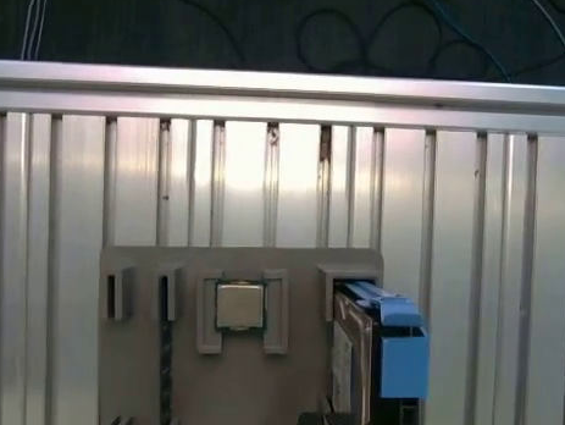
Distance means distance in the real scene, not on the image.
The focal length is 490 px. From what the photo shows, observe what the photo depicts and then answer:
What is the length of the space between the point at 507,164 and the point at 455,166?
41 millimetres

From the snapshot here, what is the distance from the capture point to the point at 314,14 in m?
1.226

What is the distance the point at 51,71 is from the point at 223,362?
0.809ft

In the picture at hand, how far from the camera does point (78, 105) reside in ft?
1.194

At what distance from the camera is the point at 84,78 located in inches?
14.28

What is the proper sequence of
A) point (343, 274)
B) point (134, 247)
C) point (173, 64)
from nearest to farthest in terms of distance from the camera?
point (343, 274) → point (134, 247) → point (173, 64)

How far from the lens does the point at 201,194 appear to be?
36.3cm

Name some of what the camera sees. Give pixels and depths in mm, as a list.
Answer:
- disk (355,349): 235 mm
- grey holder (243,397): 348 mm
- table (518,313): 363 mm

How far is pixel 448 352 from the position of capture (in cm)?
36.1

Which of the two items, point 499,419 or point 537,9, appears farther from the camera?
point 537,9

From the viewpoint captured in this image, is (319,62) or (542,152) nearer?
(542,152)

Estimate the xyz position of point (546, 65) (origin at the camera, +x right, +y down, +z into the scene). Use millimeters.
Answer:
(677, -377, 1244)

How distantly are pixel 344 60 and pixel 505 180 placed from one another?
0.925 meters

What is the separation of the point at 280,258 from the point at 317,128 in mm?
101

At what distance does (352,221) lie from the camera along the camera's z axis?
36.3 cm

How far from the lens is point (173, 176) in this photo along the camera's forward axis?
0.364 meters

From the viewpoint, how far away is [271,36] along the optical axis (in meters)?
1.222

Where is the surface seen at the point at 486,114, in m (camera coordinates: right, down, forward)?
(0.155, -0.075, 0.369)
